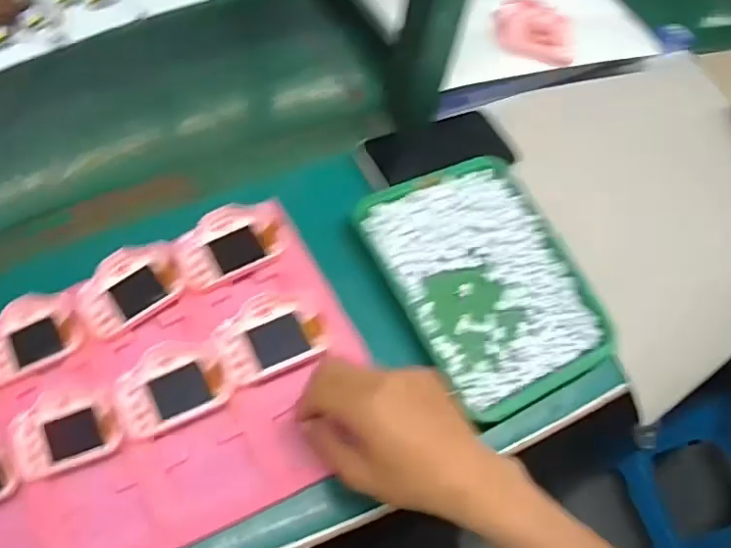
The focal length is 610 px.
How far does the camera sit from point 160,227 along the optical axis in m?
0.496

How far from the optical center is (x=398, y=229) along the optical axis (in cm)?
51.5

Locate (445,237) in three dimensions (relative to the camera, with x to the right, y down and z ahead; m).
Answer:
(0.071, -0.033, 0.530)

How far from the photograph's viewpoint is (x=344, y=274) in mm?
503

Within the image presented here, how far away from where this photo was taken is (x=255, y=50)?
2.175ft

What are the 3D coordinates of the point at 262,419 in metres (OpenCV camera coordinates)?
(-0.073, 0.106, 0.426)

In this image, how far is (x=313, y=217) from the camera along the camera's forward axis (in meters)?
0.523

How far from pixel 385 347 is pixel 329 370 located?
0.331 ft

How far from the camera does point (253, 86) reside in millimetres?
652

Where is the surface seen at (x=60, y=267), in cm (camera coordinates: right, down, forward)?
(-25.5, -0.9, 46.4)

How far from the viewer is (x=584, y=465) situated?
1.245 meters

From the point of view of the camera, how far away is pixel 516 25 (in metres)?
0.627

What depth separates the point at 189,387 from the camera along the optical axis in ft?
1.408

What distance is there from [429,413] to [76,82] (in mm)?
559
